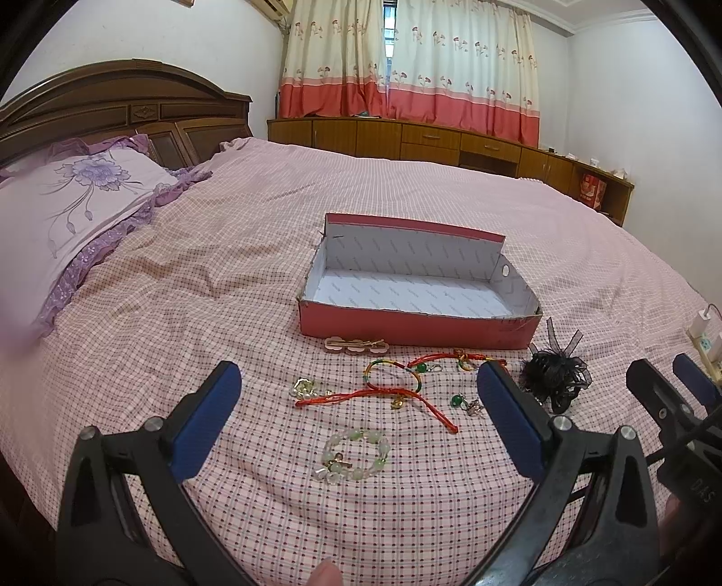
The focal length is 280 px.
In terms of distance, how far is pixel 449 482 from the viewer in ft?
0.507

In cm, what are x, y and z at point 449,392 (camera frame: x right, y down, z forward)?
(8.3, 9.4, 22.6)

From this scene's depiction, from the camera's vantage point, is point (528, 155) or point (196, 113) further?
point (528, 155)

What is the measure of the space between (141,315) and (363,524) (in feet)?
1.105

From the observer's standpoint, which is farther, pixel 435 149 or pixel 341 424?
pixel 435 149

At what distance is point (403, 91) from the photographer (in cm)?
208.4

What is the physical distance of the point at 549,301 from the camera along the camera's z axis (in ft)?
1.180

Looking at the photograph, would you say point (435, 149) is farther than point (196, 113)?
Yes

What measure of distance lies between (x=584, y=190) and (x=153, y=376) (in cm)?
267.9

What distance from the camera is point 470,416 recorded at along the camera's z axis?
205 millimetres

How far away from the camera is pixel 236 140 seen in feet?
3.716

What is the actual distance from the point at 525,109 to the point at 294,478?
3.083 metres

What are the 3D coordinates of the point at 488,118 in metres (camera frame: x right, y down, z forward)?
(1.287, -1.650, 2.112)

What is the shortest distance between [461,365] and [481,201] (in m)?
0.702

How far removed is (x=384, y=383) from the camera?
23.8cm

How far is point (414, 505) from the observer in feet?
0.464

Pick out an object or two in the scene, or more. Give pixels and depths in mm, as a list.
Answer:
- curtains [406, 59]: 1897 mm
- bed [190, 280]: 350 mm
- red box [415, 327]: 267 mm

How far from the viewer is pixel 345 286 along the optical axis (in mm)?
377
